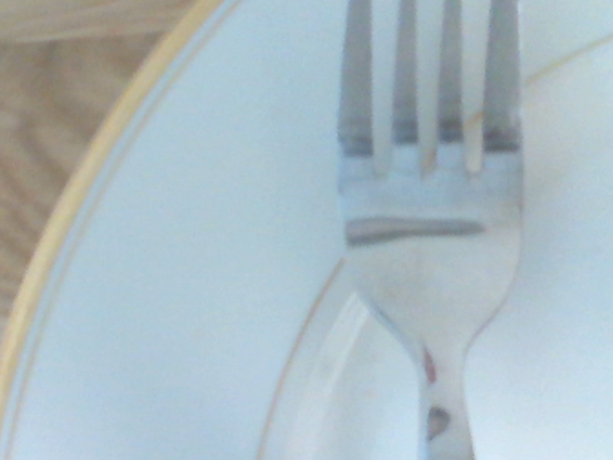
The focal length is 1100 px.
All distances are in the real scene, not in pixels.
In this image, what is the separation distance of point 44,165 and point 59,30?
0.083 feet

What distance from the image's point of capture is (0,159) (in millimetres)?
199

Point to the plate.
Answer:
(155,429)

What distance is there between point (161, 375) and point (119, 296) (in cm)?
1.4

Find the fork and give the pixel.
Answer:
(431, 192)

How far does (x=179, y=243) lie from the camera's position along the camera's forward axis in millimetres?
168

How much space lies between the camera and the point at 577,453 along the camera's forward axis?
0.541ft

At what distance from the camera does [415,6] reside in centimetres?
16.6

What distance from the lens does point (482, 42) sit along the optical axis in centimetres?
16.2

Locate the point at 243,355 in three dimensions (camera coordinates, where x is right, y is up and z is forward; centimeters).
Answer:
(-1.0, -1.9, 16.7)

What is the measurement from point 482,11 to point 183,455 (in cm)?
7.9

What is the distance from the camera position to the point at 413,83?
0.162m

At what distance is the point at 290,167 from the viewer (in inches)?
6.63

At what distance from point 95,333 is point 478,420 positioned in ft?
0.195

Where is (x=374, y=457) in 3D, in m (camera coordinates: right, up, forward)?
(0.010, -0.035, 0.169)

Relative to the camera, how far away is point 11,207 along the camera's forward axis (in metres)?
0.197
